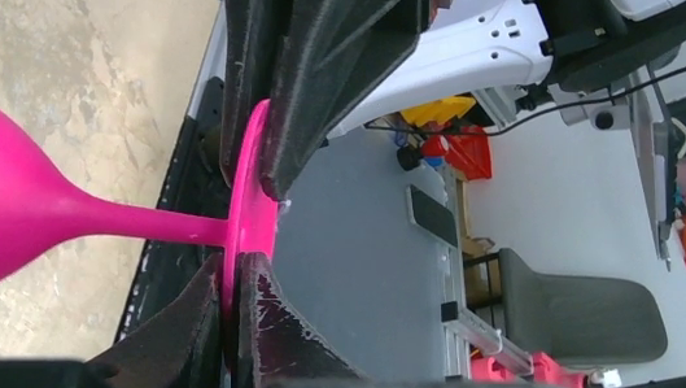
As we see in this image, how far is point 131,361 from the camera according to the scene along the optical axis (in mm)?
77

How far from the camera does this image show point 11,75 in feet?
1.37

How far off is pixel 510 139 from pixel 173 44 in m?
2.88

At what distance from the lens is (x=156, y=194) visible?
0.51 metres

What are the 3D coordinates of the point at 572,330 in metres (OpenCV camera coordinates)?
(0.906, 0.542, 2.381)

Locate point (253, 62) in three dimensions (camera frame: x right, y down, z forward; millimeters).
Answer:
(-24, -36, 149)

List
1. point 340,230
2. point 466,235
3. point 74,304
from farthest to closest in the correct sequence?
point 466,235 > point 340,230 > point 74,304

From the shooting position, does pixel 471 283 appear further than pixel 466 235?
No

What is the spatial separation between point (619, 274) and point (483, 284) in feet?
1.88

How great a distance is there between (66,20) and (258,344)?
49.7 cm

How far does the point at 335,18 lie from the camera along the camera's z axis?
0.15m

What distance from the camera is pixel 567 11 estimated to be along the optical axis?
18.03 inches

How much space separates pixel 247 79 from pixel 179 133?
17.11 inches

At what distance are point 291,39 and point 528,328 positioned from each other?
93.87 inches

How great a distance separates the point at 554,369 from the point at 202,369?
1.05 m

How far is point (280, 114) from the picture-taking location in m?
0.15

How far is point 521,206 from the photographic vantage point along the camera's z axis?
2987mm

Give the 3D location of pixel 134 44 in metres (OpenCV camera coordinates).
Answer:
(-0.214, -0.153, 0.543)

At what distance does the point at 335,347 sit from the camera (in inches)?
25.14

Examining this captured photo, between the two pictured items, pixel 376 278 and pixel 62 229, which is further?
pixel 376 278

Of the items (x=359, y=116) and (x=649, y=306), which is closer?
(x=359, y=116)

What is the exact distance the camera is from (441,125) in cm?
105.3

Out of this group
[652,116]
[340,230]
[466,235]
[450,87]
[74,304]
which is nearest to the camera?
[74,304]
